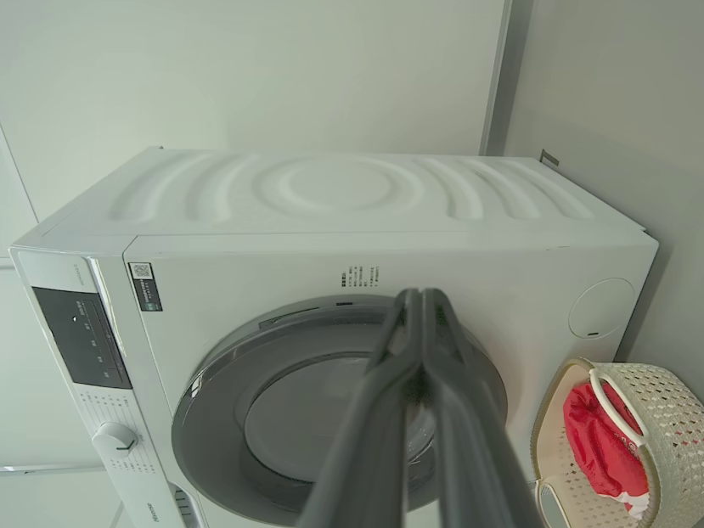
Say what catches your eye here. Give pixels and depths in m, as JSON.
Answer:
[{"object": "washing machine", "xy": [339, 205], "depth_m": 0.553}, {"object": "cream basket", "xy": [686, 460], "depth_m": 0.376}]

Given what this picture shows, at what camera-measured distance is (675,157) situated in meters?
0.476

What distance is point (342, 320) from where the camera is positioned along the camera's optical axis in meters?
0.460

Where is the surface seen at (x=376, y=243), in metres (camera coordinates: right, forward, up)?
(0.027, 0.470, 0.023)

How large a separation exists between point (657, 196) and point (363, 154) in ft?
1.635

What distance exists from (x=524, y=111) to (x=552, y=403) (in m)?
0.652

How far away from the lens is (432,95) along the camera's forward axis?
88.3cm

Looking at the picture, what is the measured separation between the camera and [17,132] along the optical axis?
93.2cm

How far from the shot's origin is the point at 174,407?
535 mm

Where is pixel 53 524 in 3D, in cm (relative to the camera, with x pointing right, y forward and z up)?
(-91.6, 129.1, -79.8)

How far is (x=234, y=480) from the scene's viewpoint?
58.7 centimetres

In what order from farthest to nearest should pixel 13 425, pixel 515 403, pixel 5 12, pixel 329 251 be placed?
pixel 13 425, pixel 5 12, pixel 515 403, pixel 329 251

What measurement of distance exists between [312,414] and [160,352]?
0.216 meters

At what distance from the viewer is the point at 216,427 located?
1.724 ft

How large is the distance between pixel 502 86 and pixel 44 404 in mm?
1540

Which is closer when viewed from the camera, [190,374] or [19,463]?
[190,374]

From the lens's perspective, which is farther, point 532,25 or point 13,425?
point 13,425

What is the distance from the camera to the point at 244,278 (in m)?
0.463
